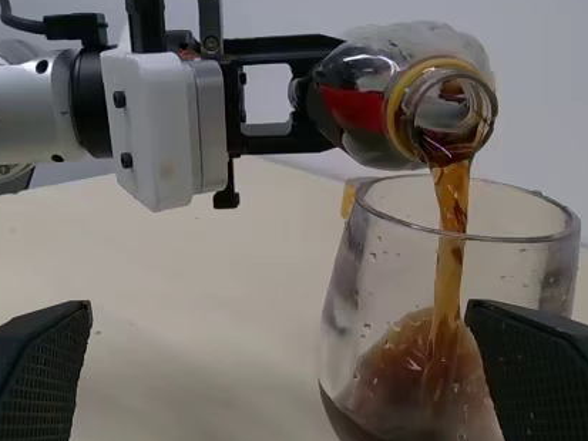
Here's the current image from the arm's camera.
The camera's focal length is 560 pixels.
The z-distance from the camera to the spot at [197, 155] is 20 cm.
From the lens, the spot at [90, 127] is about 24 cm away.
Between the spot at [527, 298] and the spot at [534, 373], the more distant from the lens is the spot at [527, 298].
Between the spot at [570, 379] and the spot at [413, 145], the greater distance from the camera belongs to the spot at [413, 145].
